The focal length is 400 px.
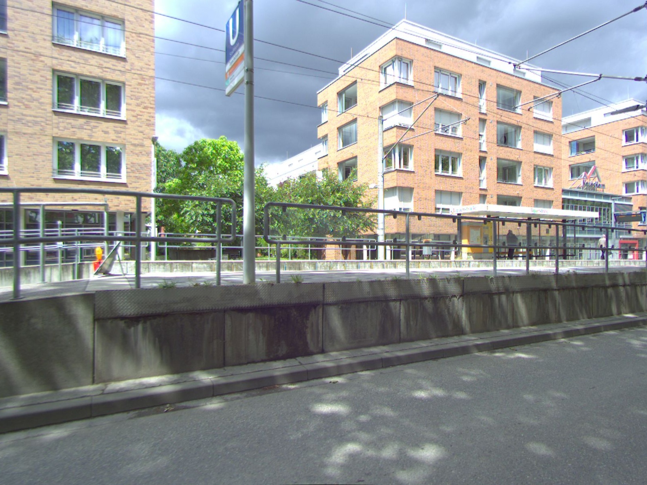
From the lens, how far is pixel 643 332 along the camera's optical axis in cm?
685

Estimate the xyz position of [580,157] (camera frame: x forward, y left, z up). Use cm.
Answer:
(4707, -3069, 982)

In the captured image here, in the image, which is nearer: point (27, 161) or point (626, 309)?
point (626, 309)

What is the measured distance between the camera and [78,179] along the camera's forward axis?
17465 mm

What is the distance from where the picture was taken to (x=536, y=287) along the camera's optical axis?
6922 millimetres

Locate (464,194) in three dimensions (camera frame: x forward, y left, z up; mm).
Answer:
(29079, -10358, 3387)

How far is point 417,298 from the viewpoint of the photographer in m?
5.55

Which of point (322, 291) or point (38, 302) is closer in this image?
point (38, 302)

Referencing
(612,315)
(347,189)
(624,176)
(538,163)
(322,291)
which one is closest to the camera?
(322,291)

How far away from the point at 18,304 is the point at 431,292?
4.67 metres

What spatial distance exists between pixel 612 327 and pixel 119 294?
8.08 m

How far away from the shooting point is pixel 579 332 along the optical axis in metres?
6.73

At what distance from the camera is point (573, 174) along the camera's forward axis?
157 feet

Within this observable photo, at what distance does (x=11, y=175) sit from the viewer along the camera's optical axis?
643 inches

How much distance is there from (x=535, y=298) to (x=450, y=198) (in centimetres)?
2289

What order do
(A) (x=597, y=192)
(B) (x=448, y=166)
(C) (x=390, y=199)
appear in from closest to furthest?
(C) (x=390, y=199) → (B) (x=448, y=166) → (A) (x=597, y=192)

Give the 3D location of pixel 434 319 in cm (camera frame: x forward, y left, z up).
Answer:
(573, -160, -106)

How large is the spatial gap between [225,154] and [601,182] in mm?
41542

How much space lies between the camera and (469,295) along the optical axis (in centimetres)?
610

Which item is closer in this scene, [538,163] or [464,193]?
[464,193]

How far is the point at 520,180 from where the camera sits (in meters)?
32.2

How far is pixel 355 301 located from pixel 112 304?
272cm

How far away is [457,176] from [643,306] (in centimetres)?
2094
